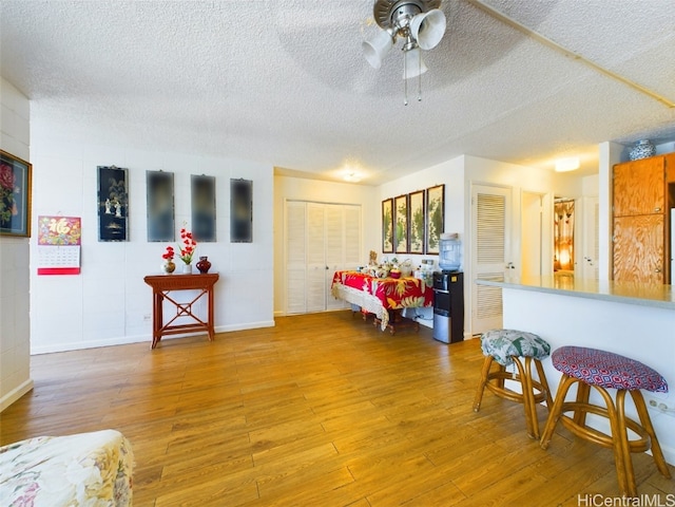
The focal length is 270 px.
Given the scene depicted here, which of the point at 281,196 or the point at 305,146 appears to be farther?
the point at 281,196

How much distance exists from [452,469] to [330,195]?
459 centimetres

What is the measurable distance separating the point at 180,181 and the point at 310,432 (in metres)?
3.70

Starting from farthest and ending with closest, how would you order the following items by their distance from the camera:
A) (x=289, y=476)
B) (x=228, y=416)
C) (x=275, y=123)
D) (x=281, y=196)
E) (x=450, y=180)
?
(x=281, y=196) → (x=450, y=180) → (x=275, y=123) → (x=228, y=416) → (x=289, y=476)

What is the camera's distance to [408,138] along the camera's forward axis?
3.28 m

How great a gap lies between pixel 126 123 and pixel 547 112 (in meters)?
4.32

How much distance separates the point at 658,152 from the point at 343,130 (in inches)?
156

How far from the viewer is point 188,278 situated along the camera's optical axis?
353 cm

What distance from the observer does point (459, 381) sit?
98.9 inches

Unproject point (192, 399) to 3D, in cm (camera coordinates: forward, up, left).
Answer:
(224, -122, 121)

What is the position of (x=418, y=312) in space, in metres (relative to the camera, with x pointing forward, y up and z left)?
(4.50, -0.98, -1.36)

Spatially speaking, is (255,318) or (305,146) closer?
(305,146)

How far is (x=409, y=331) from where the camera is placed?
4.12 m

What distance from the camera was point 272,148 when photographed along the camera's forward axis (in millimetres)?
3600

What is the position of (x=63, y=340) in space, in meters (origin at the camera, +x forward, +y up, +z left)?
(3.33, -1.08, 3.41)

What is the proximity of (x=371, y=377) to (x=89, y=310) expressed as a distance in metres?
3.67

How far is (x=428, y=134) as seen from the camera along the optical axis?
3154mm

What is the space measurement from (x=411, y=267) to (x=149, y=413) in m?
3.86

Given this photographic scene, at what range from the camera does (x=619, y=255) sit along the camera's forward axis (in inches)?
129

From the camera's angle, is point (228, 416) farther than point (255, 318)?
No

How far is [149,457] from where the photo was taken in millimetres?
1603

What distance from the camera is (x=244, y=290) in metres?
4.21

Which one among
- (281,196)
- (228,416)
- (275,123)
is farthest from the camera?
(281,196)
